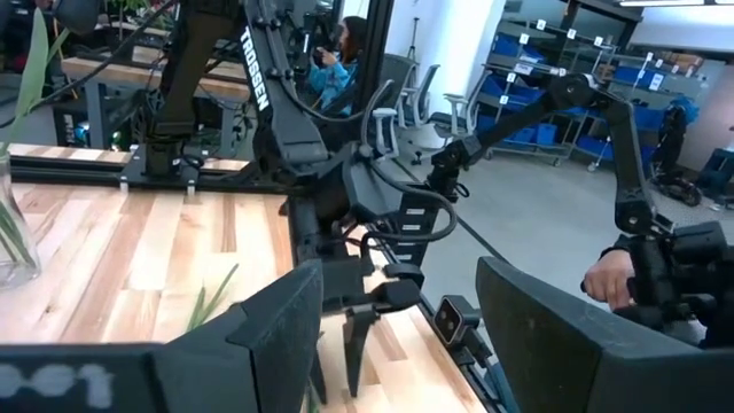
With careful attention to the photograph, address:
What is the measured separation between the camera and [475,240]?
2778 mm

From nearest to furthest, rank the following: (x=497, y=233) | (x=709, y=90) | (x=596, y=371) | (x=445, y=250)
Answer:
(x=596, y=371)
(x=445, y=250)
(x=497, y=233)
(x=709, y=90)

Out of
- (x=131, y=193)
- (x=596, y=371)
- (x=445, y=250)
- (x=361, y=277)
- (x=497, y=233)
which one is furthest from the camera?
(x=497, y=233)

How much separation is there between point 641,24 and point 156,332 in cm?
671.1

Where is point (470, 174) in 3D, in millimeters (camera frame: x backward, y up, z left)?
(-4296, 405, -1172)

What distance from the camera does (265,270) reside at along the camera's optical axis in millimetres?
518

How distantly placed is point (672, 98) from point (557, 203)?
2.663 metres

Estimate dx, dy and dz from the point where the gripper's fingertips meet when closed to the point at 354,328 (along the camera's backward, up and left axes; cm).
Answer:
(-25.4, -9.7, 2.4)

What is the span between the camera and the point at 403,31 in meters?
4.188

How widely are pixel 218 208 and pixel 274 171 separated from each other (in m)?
0.316

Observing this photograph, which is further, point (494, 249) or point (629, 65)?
point (629, 65)

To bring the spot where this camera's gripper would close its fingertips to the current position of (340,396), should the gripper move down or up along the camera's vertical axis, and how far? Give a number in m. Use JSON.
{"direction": "down", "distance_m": 0.163}

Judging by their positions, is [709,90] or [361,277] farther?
[709,90]

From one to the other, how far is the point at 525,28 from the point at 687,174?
2.811m

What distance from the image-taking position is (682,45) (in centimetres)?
478.4

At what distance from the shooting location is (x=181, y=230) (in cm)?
56.6

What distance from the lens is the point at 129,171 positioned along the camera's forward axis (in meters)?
0.661

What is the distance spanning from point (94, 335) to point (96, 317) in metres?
0.027

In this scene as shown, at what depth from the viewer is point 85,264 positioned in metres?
0.454

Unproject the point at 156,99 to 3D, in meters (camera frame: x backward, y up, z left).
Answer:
(-0.594, 0.179, 0.344)

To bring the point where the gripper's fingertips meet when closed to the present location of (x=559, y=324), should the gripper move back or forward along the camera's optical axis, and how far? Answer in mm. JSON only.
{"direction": "back", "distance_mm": 41}

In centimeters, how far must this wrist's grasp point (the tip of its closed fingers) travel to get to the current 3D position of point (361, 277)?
22.8

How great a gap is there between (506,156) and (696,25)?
2772mm

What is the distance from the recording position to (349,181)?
33.7cm

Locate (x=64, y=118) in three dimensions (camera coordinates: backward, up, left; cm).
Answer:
(-209.1, 52.0, 173.5)

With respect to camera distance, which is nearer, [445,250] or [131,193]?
[131,193]

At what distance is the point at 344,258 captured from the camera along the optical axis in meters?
0.334
